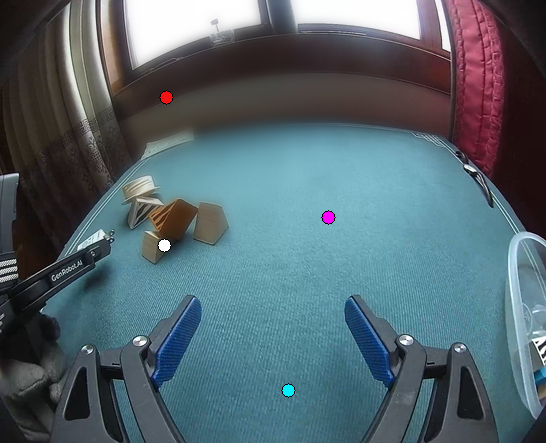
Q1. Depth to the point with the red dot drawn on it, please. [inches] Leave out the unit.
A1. 17.9

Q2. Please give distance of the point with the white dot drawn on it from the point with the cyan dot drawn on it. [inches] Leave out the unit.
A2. 6.9

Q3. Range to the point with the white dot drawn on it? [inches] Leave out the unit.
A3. 7.7

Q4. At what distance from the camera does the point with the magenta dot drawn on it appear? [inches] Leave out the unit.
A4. 8.1

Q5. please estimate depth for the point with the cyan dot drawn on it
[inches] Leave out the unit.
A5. 4.2

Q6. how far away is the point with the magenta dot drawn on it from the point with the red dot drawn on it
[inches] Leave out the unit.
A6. 23.6

